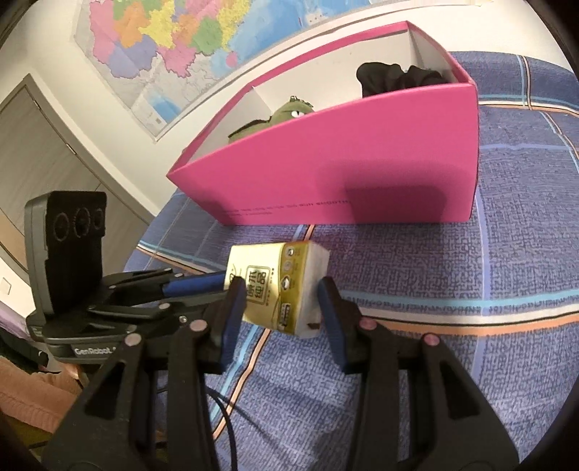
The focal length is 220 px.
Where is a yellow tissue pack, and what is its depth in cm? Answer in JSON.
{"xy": [275, 275], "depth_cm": 11.8}
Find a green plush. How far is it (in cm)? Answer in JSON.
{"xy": [286, 108], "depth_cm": 25.1}
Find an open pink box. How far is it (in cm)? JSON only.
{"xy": [343, 162], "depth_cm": 10.4}
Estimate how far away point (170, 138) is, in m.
0.598
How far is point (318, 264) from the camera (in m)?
0.115
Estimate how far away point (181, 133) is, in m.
0.557
